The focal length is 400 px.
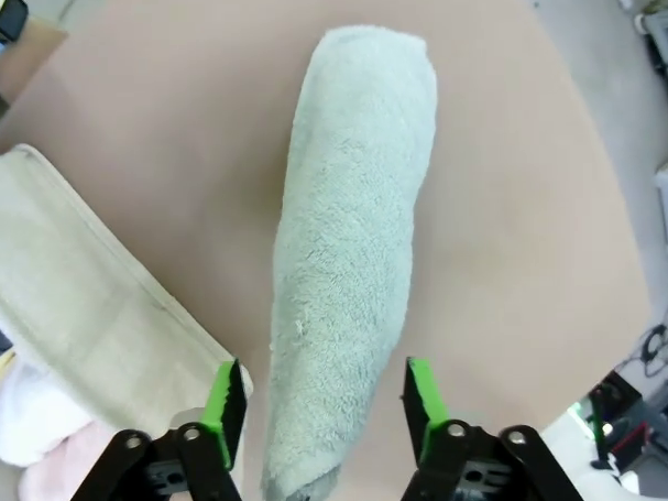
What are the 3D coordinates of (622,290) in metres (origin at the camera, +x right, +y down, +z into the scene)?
(0.311, 0.041, 0.353)

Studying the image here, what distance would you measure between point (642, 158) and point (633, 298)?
4.707 feet

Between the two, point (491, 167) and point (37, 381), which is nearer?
point (37, 381)

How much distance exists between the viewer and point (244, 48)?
0.793ft

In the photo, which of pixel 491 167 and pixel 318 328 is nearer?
pixel 318 328

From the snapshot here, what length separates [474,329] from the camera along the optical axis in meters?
0.333

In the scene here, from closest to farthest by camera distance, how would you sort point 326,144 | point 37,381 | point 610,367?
point 326,144 → point 37,381 → point 610,367

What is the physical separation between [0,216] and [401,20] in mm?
282

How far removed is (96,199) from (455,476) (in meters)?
0.281

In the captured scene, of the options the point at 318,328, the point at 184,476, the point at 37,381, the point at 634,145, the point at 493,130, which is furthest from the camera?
the point at 634,145

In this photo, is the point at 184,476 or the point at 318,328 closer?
the point at 184,476

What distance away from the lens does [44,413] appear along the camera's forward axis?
0.704ft

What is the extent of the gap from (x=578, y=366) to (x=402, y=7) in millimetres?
393

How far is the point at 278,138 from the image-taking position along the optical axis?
0.263m

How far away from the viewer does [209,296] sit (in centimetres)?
28.9

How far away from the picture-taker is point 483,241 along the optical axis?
1.011 ft

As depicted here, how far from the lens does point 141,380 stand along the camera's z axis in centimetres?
19.3

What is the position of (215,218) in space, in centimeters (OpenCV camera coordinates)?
(-8.3, -2.3, 27.3)

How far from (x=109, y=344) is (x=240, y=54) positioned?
198 mm

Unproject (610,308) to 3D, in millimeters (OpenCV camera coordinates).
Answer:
(297, 61, 357)

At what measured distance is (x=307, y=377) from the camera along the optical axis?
0.387 ft

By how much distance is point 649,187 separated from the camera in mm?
1362

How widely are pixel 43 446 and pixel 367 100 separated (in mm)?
336
